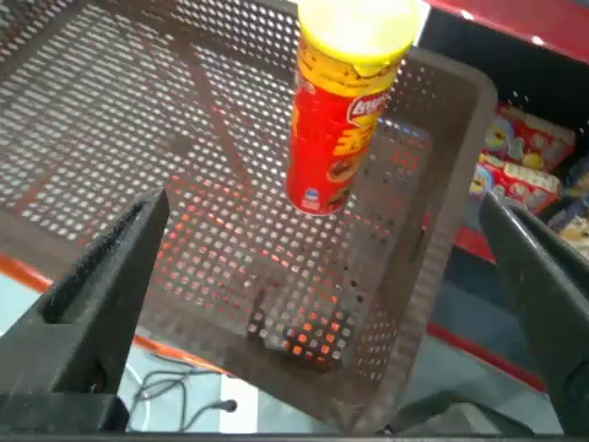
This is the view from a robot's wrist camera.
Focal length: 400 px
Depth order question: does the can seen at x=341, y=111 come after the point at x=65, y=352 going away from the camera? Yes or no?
yes
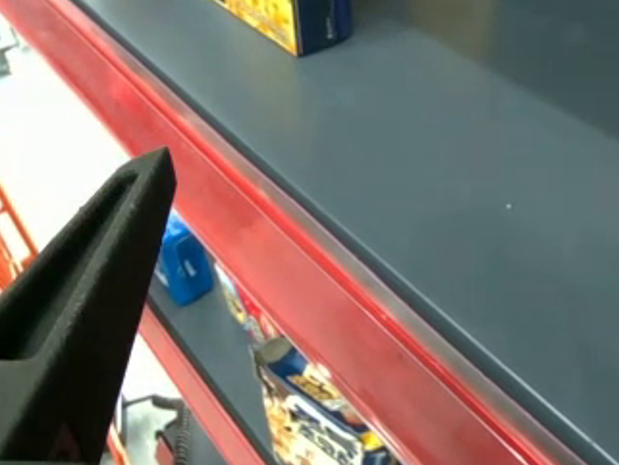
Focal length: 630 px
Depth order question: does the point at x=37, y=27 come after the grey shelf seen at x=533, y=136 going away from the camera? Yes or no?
yes
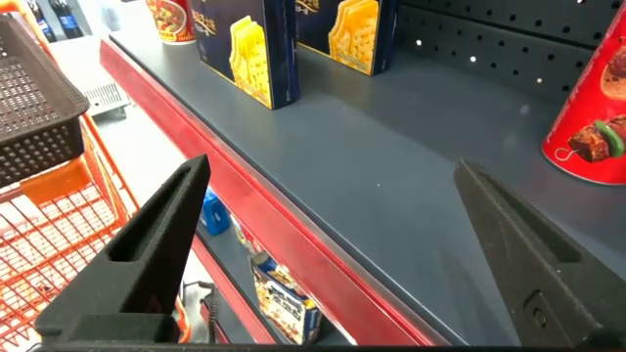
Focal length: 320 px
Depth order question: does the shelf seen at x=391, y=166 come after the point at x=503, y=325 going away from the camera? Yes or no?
yes
